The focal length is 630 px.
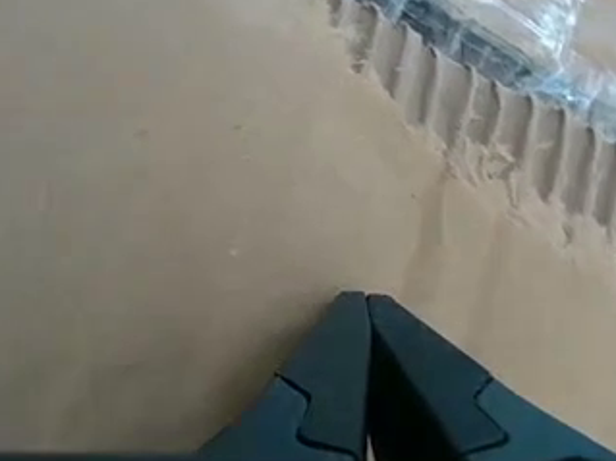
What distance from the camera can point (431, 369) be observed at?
0.077 metres

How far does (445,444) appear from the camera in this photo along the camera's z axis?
0.062 m

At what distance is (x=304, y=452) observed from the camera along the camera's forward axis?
0.058 m

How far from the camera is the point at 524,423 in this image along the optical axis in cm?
6.4

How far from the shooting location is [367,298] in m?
0.108

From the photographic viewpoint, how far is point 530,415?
0.215 feet

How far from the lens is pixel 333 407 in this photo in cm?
6.7

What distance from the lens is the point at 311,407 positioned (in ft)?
0.220
